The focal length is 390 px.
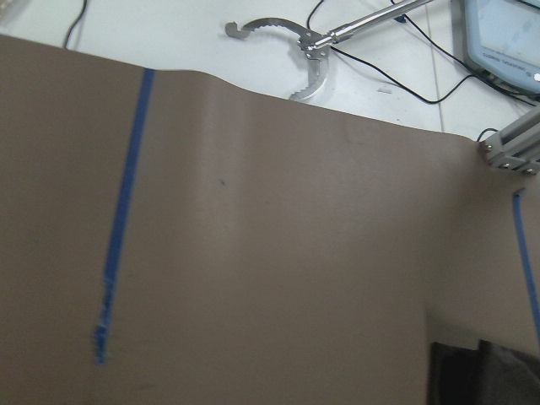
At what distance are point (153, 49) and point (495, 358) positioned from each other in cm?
51.9

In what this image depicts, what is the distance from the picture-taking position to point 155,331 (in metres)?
0.296

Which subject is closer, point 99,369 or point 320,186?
point 99,369

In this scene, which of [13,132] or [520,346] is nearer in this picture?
[13,132]

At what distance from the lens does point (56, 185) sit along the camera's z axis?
31.6 centimetres

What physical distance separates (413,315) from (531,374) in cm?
12.9

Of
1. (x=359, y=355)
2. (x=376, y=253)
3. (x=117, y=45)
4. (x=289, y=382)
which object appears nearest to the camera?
(x=289, y=382)

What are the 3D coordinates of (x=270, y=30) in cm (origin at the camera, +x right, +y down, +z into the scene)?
(0.0, -25.3, 57.0)

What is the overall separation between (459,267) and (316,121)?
0.203 metres

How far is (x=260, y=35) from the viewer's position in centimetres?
56.2

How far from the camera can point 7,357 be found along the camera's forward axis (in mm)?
267

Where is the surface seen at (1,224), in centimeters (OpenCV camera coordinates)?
(-20.3, 1.5, 29.5)

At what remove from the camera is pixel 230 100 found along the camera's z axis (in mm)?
387

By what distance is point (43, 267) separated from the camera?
292 mm

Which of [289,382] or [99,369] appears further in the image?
[289,382]

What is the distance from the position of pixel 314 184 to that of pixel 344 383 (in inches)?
6.93

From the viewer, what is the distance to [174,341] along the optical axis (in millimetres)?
297

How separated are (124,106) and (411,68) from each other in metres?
0.460

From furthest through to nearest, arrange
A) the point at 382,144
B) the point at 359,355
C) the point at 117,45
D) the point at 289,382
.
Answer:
the point at 117,45
the point at 382,144
the point at 359,355
the point at 289,382

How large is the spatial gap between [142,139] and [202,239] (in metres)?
0.105

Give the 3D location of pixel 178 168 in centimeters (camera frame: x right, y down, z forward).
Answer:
(-8.1, -3.2, 34.8)

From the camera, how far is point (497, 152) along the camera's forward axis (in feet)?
1.417

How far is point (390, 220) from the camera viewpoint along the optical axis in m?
0.385
